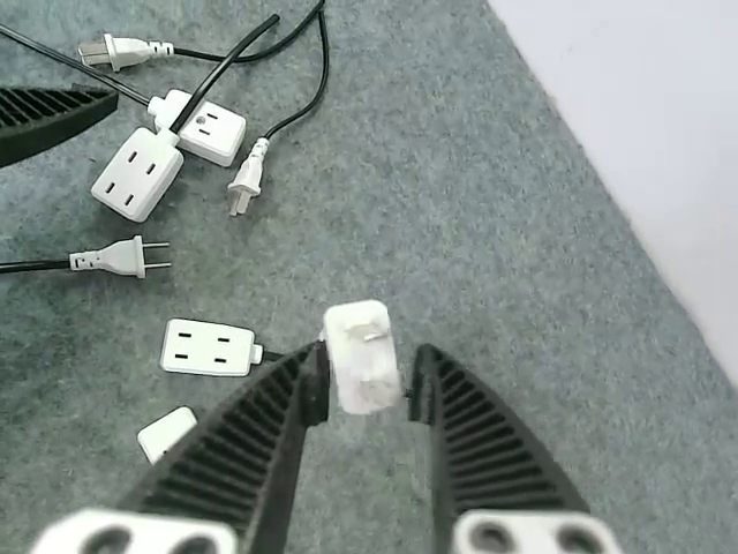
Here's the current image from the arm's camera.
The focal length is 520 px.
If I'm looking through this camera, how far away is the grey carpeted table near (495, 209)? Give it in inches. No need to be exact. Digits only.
17

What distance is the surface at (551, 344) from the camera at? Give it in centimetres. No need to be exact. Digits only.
42

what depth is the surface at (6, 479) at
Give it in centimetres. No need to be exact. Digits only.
27

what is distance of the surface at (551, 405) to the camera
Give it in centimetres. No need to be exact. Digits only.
40

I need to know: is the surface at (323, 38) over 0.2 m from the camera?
yes

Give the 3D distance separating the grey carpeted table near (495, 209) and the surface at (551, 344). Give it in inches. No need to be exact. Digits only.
5

